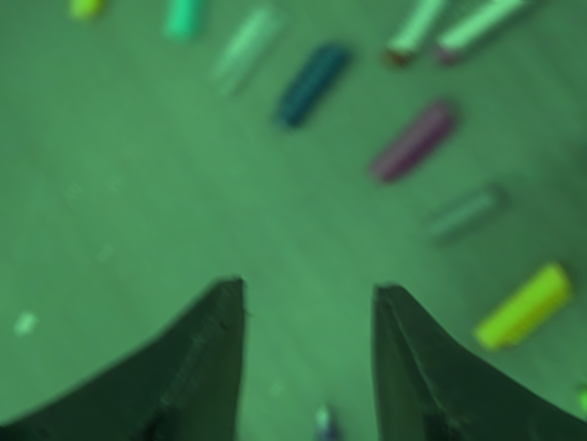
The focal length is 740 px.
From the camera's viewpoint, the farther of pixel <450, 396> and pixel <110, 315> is pixel <110, 315>.
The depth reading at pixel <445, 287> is 30.6 centimetres.
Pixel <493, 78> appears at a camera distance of 29.8 centimetres.
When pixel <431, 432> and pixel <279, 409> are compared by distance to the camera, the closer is pixel <431, 432>.
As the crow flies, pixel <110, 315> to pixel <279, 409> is 9.3 centimetres.
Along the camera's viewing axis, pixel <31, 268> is 36.9 centimetres out.
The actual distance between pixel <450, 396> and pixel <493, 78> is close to 23.5 centimetres.
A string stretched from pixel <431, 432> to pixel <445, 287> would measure 23.7 centimetres.
